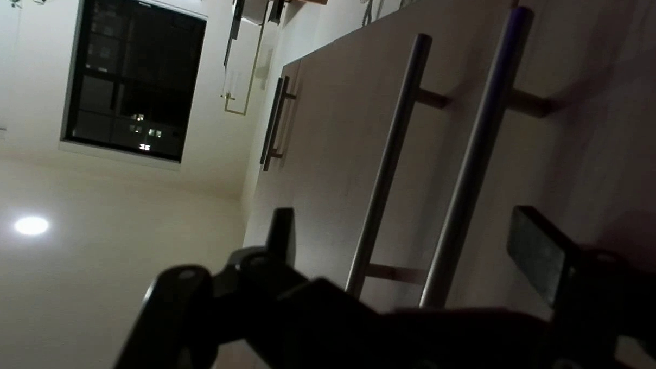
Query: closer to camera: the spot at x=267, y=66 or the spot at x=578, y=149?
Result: spot at x=578, y=149
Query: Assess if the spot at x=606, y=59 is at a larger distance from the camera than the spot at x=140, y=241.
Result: No
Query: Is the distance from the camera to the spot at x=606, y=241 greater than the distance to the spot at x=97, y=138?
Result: No
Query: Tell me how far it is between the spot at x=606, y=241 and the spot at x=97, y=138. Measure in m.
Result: 5.27
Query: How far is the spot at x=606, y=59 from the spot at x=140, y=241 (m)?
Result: 4.58
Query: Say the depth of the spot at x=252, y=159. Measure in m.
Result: 4.65
